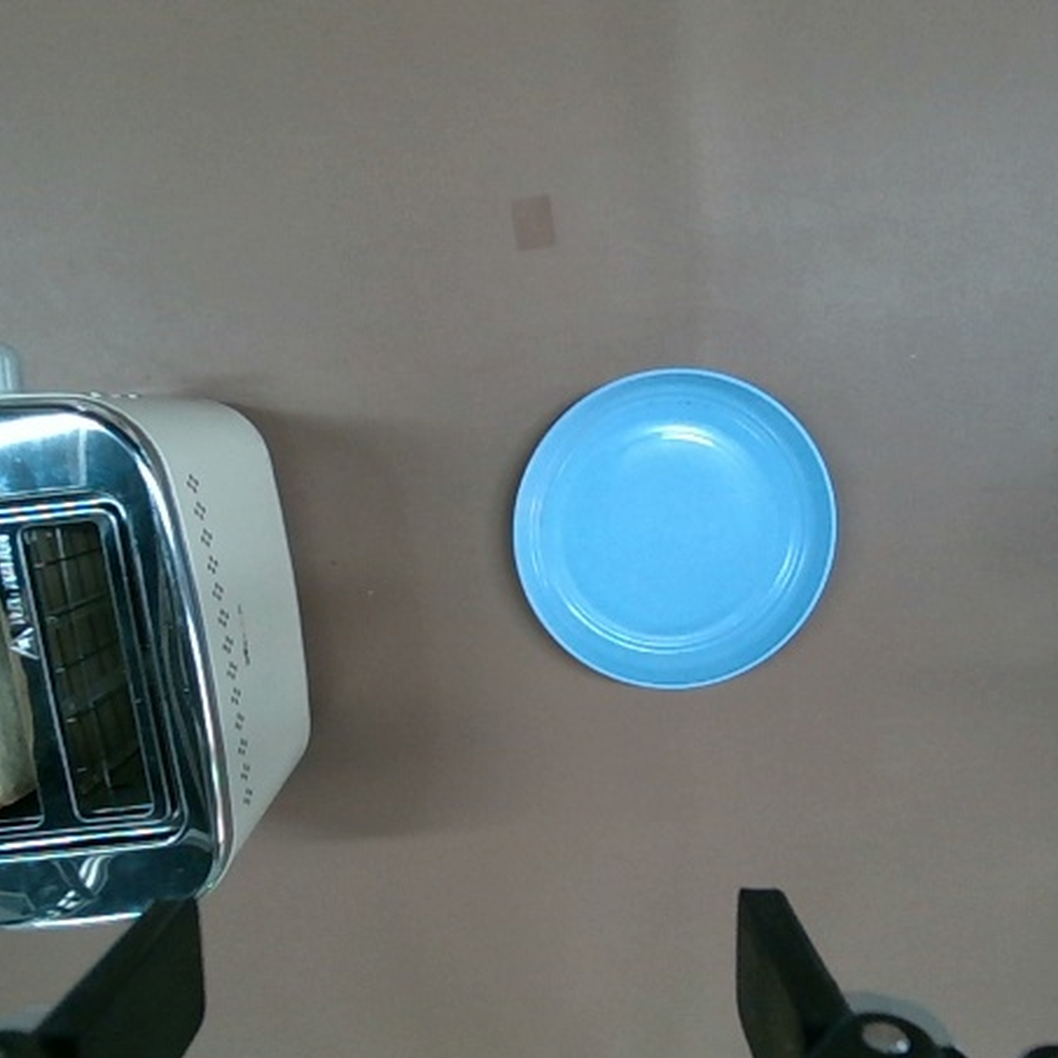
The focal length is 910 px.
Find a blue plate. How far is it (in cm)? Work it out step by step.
Location: (673, 503)
Edge pixels: (514, 529), (834, 529)
Apparent span = 834 - 514 = 320 px
Physical span ~ 19.8 cm
Distance = focal length * physical span / apparent span = 910 * 19.8 / 320 = 56.3 cm
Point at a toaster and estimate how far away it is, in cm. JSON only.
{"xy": [117, 519], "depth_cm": 39.4}
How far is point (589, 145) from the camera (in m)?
0.54
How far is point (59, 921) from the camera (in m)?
0.42
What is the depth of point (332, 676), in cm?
59.3
